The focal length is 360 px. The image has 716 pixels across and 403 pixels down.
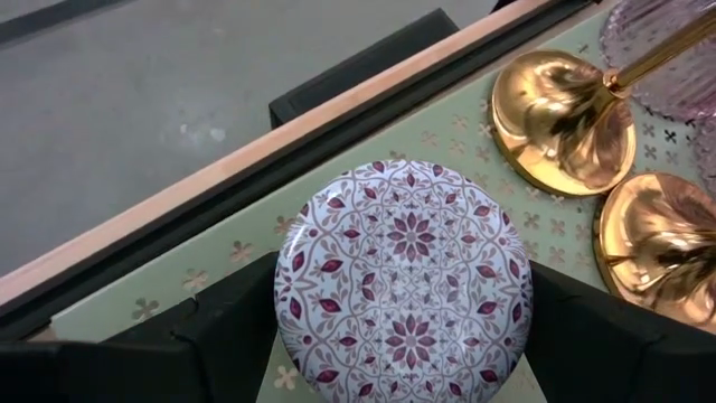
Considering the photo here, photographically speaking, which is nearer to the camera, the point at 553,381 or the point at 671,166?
the point at 553,381

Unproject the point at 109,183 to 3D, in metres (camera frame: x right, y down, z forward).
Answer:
(-0.735, -0.064, 1.046)

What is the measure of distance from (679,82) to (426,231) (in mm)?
159

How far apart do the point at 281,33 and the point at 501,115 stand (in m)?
1.314

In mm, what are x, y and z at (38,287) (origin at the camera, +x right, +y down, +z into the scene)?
(-185, 47, 206)

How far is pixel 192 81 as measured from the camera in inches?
46.19

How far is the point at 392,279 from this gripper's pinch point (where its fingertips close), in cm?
3.0

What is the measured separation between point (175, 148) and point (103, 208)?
0.260 meters

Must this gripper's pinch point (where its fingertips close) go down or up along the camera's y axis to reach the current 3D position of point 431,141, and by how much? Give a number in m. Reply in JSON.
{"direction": "up", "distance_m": 0.043}

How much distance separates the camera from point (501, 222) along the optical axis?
0.086 m

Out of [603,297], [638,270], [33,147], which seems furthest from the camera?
[33,147]

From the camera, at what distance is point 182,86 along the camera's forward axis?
116.3cm

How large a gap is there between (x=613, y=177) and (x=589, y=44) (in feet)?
0.221

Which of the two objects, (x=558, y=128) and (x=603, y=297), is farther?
(x=558, y=128)

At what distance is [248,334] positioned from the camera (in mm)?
79

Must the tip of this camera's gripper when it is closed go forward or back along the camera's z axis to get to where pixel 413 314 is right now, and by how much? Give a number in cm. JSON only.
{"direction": "back", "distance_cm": 3.1}

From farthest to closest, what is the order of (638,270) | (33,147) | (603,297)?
1. (33,147)
2. (638,270)
3. (603,297)

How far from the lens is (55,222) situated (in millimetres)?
993

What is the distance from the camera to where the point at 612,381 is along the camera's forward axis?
0.212 feet

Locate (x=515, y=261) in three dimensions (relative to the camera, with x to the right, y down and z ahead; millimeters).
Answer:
(36, 13, 83)

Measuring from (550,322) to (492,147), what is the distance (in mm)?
81

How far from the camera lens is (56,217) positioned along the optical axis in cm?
99.8

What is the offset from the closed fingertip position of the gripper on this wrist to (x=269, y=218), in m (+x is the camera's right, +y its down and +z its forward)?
(-0.040, -0.015, 0.009)

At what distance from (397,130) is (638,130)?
0.375 feet

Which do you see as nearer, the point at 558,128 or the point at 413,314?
the point at 413,314

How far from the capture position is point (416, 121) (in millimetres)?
139

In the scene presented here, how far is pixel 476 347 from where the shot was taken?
0.256ft
